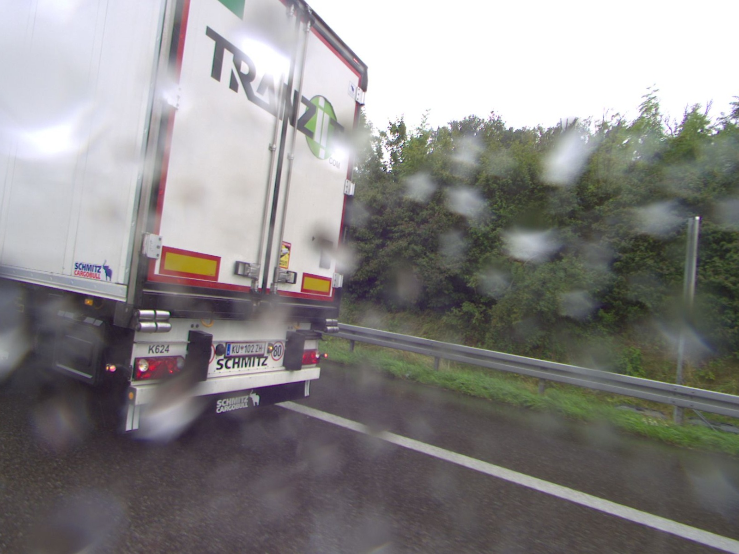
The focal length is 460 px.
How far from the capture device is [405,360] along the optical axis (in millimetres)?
9723

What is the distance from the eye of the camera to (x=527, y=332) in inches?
456

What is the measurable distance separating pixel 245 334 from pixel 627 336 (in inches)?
419

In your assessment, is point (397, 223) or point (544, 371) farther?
point (397, 223)

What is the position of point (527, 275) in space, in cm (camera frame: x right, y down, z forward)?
(389, -3, 1143)

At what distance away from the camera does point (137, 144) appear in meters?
3.11

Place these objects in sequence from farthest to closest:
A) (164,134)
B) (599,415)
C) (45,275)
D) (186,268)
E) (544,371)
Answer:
(544,371) > (599,415) > (45,275) > (186,268) > (164,134)

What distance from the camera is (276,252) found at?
4104mm

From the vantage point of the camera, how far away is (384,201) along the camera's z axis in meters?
14.6

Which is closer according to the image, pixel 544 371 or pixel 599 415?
pixel 599 415

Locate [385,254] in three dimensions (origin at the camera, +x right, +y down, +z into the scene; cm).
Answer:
(46, -66, 1376)

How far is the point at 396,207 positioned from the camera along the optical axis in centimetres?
1392

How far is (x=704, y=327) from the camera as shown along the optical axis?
1053 centimetres

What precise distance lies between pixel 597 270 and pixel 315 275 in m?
9.45

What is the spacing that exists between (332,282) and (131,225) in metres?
2.38

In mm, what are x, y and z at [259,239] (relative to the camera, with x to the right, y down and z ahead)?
(-958, -316, 3939)

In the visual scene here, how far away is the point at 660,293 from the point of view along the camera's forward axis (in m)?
10.9

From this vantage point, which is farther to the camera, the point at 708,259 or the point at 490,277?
the point at 490,277

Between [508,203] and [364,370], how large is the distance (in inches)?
250

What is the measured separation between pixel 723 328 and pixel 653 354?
145 centimetres

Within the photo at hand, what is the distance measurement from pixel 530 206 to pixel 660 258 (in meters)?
3.22

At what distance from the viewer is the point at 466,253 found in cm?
1274

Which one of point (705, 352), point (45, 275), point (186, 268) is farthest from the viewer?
point (705, 352)
